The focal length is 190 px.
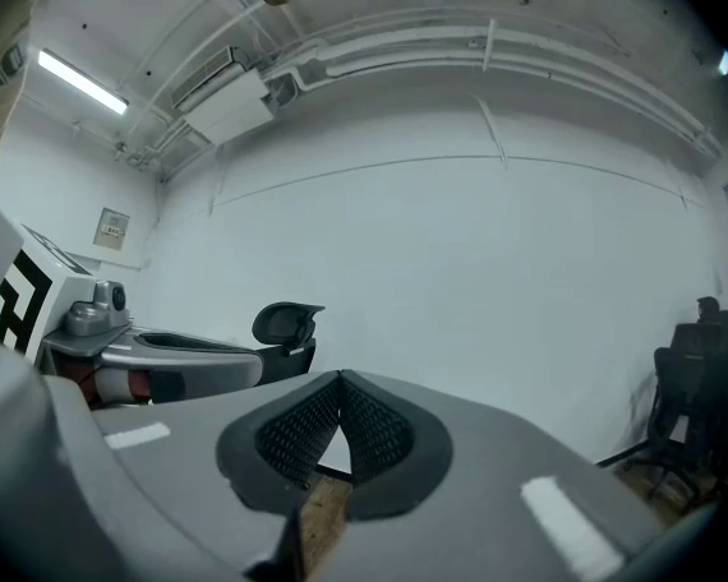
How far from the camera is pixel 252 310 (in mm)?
1325

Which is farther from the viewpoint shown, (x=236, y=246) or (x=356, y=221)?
(x=236, y=246)

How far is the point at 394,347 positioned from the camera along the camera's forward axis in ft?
3.494

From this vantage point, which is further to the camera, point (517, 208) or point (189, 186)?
point (189, 186)

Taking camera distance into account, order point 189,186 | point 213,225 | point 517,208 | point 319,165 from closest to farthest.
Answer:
point 517,208, point 319,165, point 213,225, point 189,186

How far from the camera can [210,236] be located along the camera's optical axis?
1.566 meters

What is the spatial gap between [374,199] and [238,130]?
1.707 metres

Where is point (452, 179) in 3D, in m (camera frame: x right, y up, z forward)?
(0.581, 0.698, 1.082)

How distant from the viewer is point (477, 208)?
3.384ft

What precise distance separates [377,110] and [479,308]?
1.727m

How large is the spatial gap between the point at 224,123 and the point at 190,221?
1215 millimetres

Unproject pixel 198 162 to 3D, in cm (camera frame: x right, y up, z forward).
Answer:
(-239.1, 186.9, 188.3)

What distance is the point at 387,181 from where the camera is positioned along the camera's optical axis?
1.181m

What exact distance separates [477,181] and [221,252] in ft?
6.927

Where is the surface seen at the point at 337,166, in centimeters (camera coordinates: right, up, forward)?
(-18.3, 94.1, 128.8)

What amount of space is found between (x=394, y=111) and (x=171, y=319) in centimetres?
311.8

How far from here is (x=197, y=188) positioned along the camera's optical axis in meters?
1.780

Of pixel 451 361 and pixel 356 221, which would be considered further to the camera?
pixel 356 221

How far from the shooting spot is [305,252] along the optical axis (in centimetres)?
126.5

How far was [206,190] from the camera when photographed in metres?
1.704

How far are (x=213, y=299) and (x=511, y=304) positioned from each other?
86.75 inches

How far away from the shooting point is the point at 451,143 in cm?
110.3

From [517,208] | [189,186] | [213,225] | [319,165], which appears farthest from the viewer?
[189,186]
